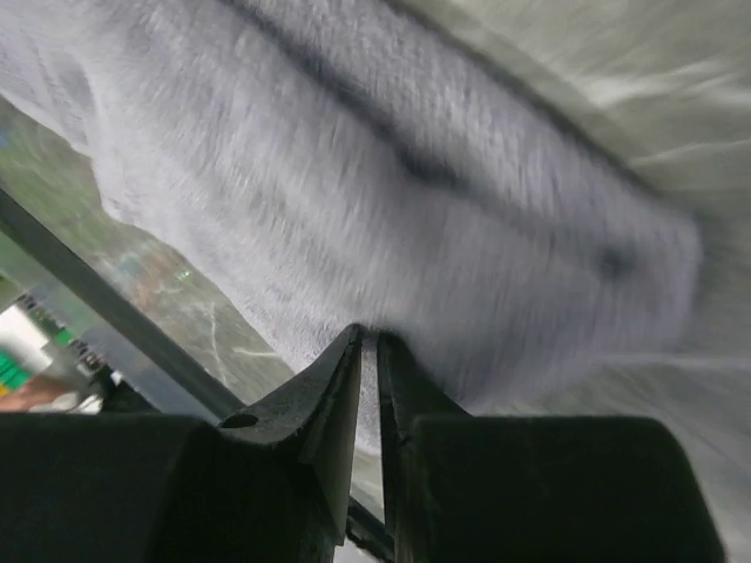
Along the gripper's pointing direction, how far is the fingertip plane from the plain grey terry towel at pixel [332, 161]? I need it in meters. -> 0.010 meters
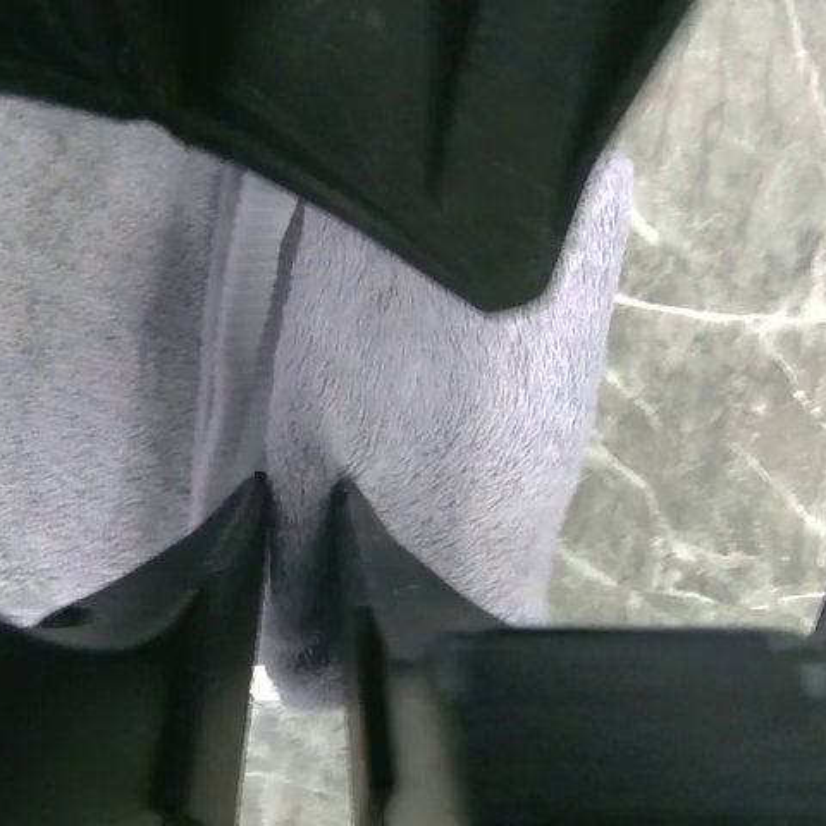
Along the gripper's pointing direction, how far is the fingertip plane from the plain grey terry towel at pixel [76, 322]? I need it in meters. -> 0.026 meters
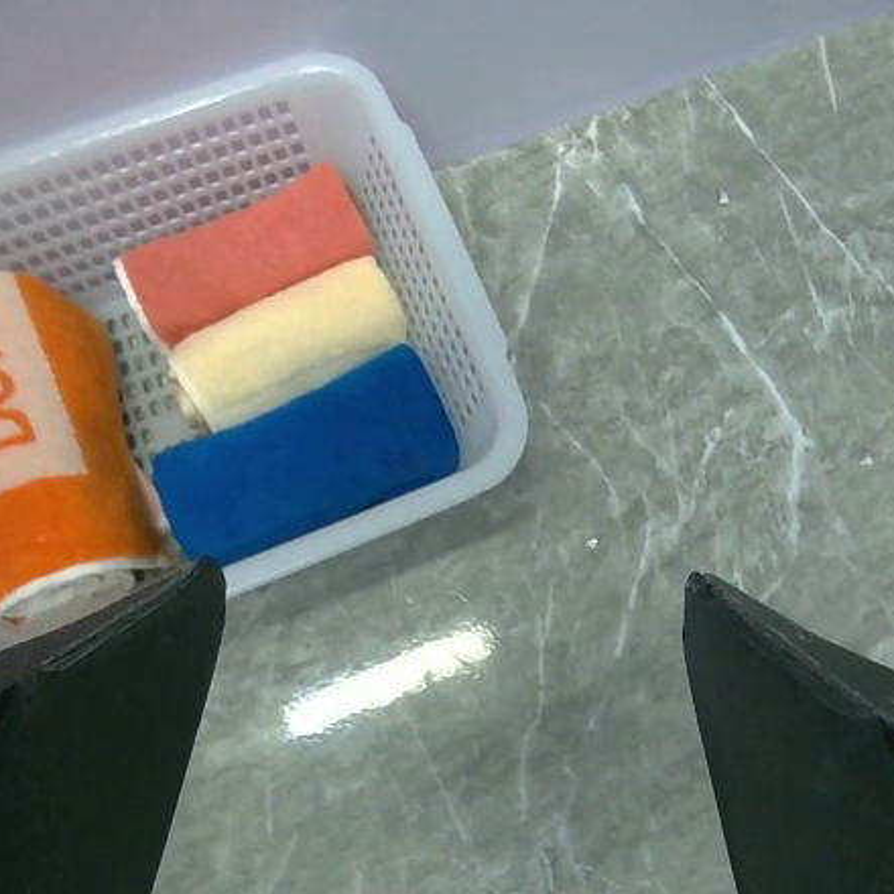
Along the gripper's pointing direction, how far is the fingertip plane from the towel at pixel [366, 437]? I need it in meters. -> 0.206 meters
